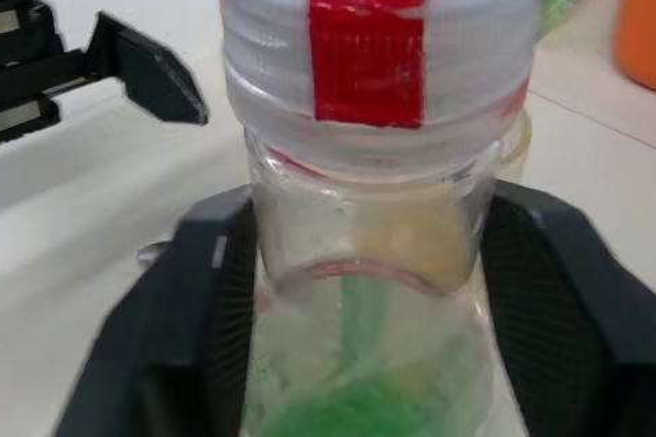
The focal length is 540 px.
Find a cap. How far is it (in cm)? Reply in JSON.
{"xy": [380, 18], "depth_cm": 5.5}
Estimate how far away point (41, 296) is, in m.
0.262
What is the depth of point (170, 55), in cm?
19.6
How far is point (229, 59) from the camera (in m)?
0.067
